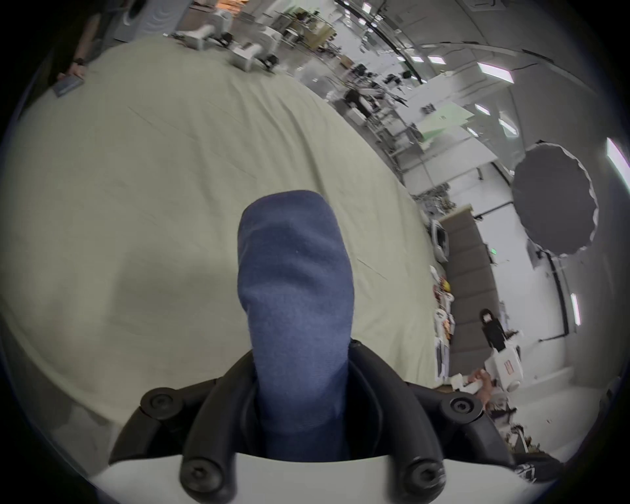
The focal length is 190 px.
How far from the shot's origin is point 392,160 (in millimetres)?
3440

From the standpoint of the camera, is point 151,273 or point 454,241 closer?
point 151,273

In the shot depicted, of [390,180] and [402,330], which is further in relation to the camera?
[390,180]

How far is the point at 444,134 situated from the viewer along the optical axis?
276.1 cm

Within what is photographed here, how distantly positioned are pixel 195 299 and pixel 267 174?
247 mm

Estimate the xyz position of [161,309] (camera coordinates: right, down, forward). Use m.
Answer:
(-0.169, 0.063, 0.153)

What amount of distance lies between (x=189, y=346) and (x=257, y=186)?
261 millimetres

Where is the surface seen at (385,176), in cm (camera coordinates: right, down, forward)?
(35.8, -39.0, 85.7)

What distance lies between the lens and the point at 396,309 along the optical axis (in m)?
0.493

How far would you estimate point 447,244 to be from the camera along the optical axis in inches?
40.70

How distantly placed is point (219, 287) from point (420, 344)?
67.0 centimetres

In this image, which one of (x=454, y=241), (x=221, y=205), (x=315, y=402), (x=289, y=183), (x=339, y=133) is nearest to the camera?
(x=315, y=402)

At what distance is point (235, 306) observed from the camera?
0.215m

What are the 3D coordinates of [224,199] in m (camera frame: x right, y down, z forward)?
(-0.133, -0.080, 0.249)

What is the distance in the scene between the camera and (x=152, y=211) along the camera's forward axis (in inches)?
6.75

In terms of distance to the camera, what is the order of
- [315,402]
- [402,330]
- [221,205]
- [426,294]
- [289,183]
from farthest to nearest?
[426,294] → [402,330] → [289,183] → [221,205] → [315,402]

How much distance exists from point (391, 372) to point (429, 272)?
3.227ft

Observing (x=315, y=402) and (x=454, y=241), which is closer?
(x=315, y=402)

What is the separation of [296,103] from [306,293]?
70.3 centimetres

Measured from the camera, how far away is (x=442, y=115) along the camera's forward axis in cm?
266.7

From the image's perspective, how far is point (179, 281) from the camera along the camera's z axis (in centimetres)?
17.7

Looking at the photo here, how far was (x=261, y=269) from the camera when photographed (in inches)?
3.12

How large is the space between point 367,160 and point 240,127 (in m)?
0.615
